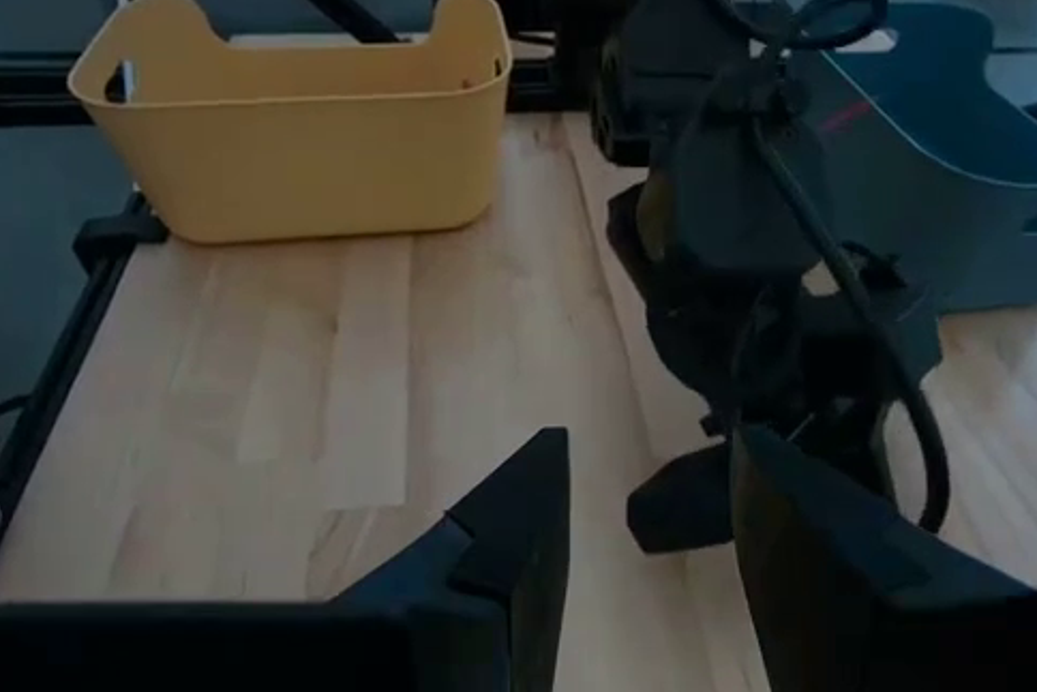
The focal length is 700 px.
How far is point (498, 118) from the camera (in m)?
0.474
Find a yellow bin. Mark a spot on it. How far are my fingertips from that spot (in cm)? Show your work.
Where the fingertips would meet: at (635, 451), depth: about 10.9 cm
Yellow bin: at (288, 140), depth: about 43.9 cm
Forward = object depth - fingertip depth = 43.9 - 10.9 = 33.0 cm
Right of the fingertips: about -18.7 cm
Down from the fingertips: about -14.0 cm
Distance = sqrt(forward^2 + right^2 + down^2) = sqrt(33.0^2 + (-18.7)^2 + (-14.0)^2) = 40.4 cm
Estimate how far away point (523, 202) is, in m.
0.561
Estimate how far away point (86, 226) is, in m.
0.499
